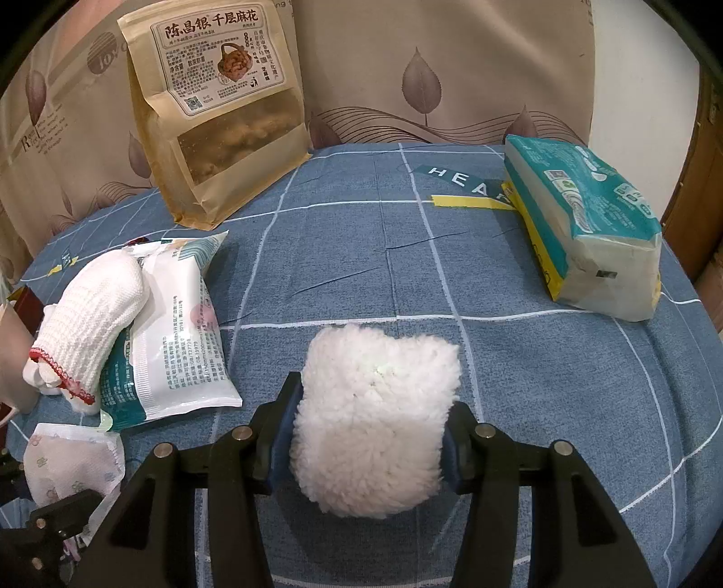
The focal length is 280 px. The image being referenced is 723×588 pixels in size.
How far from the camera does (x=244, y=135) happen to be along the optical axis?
0.21m

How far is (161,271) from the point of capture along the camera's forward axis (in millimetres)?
133

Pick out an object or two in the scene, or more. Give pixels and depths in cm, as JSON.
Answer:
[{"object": "blue grid-patterned bedsheet", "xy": [520, 280], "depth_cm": 16.0}, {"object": "plastic-wrapped tissue pack", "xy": [583, 225], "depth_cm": 11.0}, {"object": "kraft snack bag", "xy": [217, 103], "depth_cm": 17.4}]

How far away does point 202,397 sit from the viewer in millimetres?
113

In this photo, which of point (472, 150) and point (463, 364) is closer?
point (463, 364)

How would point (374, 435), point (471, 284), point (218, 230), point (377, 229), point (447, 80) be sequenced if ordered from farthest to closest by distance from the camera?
1. point (447, 80)
2. point (218, 230)
3. point (377, 229)
4. point (471, 284)
5. point (374, 435)

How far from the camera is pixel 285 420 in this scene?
0.08 metres

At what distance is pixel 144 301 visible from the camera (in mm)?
111

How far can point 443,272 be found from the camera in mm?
168

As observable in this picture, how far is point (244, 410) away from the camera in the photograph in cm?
11.9

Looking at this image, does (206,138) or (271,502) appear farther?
(206,138)

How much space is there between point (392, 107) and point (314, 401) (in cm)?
36.3

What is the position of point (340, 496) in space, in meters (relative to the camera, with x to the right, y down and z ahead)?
(-0.006, 0.058, 0.071)

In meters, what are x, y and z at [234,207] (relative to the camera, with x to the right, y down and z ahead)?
(-0.120, -0.096, 0.238)

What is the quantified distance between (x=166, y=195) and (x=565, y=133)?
0.52 metres

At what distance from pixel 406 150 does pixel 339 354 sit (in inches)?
11.70

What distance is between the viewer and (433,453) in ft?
0.25

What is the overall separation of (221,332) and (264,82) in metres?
0.25
